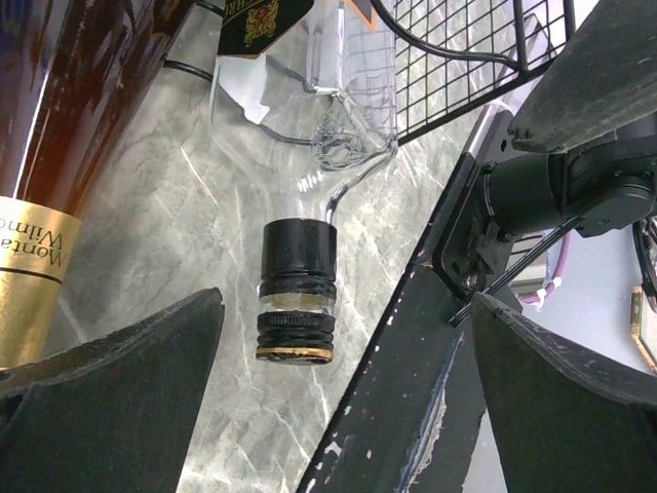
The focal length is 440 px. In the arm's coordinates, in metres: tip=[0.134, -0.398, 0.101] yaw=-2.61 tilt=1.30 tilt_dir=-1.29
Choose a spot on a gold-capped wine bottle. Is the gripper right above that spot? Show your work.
Gold-capped wine bottle: at (72, 53)
Spot straight below the gripper: (318, 307)
Offset right in the image ≈ -0.088 m
Offset up in the image ≈ 0.070 m
Image right, in the arm's axes = (cos(yaw), sin(yaw)) = (cos(-2.61), sin(-2.61)) = (-0.862, -0.507)
Image up, in the arm's axes = (-sin(yaw), cos(yaw)) = (0.507, -0.862)
Move = offset right × image right + offset up × image up = -0.088 × (-0.862, -0.507) + 0.070 × (0.507, -0.862) = (0.111, -0.016) m
Target = tip + move = (0.134, -0.398) + (0.111, -0.016) = (0.245, -0.414) m
Distance to move = √(0.111² + (-0.016)²) = 0.112 m
Lined up (within 0.02 m)? 0.112 ≥ 0.02, so no
